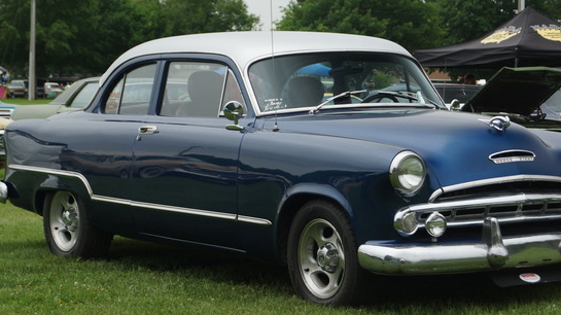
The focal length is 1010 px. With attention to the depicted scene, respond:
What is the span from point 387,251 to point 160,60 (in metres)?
2.70

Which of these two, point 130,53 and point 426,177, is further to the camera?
point 130,53

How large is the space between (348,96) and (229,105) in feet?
2.72

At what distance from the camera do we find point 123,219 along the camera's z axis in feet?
22.9

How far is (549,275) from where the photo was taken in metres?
5.71

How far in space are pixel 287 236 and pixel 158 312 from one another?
871mm

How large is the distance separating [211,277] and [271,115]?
51.2 inches

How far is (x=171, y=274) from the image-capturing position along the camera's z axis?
6837 millimetres

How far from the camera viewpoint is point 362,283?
5.38 metres

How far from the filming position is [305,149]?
5631mm

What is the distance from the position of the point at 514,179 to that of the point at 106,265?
3267mm

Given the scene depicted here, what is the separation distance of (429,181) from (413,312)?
0.74m

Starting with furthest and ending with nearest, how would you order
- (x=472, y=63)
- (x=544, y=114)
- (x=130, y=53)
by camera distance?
1. (x=472, y=63)
2. (x=544, y=114)
3. (x=130, y=53)

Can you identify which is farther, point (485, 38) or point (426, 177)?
point (485, 38)

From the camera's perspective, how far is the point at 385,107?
6495 millimetres

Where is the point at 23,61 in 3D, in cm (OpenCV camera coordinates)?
(-1967, -736, 7731)

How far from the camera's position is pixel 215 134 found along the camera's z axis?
6.26m

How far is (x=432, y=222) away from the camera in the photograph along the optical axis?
513 cm

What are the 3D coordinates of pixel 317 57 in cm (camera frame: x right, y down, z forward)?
(24, -64, 646)

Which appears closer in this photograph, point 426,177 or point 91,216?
point 426,177

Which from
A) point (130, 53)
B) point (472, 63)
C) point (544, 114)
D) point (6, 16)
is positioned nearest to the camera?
point (130, 53)

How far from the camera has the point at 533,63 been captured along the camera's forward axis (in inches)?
709

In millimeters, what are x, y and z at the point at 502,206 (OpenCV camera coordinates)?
(1183, 260, 5341)
